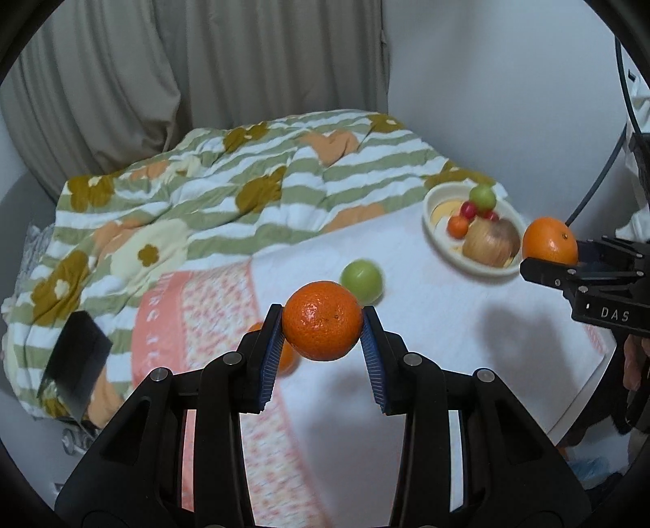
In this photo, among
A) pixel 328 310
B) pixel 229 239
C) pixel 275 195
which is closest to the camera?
pixel 328 310

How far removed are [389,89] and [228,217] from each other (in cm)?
114.7

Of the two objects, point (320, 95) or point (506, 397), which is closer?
point (506, 397)

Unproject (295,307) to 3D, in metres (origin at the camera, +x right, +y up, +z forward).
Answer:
(-0.012, -0.024, 0.102)

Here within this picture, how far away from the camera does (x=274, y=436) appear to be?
20.2 cm

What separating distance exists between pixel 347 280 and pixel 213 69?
1249mm

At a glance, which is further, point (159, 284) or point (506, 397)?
point (159, 284)

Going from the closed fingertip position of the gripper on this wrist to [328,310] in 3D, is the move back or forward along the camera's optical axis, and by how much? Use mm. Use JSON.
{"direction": "back", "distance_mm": 31}

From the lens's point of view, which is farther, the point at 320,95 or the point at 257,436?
the point at 320,95

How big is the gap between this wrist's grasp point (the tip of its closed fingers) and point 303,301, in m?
0.032

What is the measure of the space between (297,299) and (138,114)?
127.9cm

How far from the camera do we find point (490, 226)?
0.938 ft

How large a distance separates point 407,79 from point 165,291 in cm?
132.7

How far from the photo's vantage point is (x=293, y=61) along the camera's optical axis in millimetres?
1031

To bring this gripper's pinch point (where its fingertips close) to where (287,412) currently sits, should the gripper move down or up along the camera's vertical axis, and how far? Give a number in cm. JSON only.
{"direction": "down", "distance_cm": 13.8}

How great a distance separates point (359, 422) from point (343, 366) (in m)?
0.067

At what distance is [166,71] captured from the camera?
2.395 ft

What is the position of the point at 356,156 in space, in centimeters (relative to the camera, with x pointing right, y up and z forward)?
(12.1, 33.9, 87.1)

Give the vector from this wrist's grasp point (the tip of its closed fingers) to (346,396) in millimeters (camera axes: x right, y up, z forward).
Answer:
(25, -122, 101)

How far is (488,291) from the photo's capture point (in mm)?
297

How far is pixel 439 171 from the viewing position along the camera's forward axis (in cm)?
76.1

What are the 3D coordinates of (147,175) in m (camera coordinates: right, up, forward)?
(-0.698, 0.291, 0.783)

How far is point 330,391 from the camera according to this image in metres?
0.235

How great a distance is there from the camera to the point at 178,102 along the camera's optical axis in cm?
85.4

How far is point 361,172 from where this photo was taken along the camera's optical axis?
0.809 metres

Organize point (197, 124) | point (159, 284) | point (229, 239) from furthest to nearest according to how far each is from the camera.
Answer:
point (197, 124)
point (229, 239)
point (159, 284)

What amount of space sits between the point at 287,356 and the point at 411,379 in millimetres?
189
